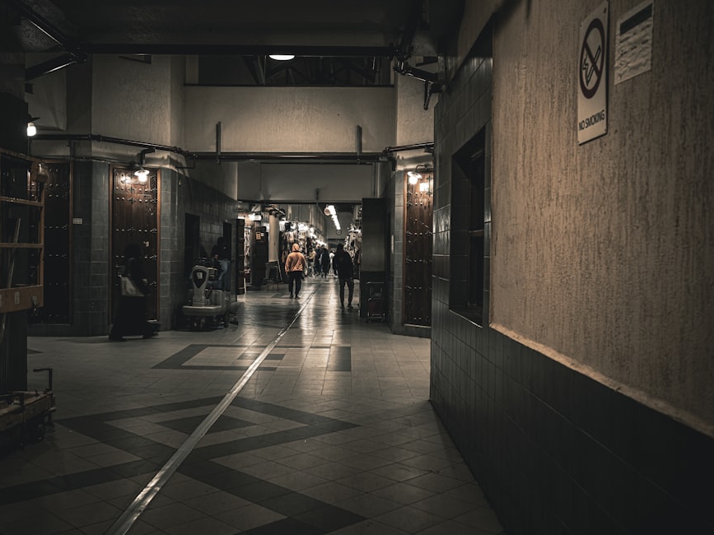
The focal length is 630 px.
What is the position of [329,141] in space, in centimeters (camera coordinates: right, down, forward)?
(-61, -273, 1356)

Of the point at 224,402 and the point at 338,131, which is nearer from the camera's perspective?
the point at 224,402

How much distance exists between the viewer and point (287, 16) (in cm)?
711

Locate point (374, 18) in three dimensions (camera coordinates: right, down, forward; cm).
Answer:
(19, -283, 714)

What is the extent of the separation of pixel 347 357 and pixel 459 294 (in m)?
4.17

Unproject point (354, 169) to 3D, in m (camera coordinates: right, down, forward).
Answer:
(-0.09, -3.29, 20.96)

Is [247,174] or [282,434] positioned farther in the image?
[247,174]

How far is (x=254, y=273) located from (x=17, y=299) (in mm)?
20964

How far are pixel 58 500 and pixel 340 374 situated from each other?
4569mm

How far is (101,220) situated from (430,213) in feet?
20.6

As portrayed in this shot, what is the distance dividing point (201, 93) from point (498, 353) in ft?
37.4

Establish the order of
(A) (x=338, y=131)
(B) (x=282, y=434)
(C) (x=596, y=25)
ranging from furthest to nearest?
1. (A) (x=338, y=131)
2. (B) (x=282, y=434)
3. (C) (x=596, y=25)

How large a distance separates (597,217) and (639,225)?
36cm

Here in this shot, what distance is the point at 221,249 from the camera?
14.7 metres

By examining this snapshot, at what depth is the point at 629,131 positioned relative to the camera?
2163mm

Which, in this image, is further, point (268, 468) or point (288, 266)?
point (288, 266)

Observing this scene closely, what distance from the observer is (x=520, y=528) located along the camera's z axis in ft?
11.0

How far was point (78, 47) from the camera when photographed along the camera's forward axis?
708 centimetres

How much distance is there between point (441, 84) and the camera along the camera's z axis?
252 inches

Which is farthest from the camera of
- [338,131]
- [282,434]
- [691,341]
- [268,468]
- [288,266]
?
[288,266]

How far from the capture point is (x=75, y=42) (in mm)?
7052

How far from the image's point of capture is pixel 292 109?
44.2 feet

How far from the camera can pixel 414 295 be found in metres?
12.2
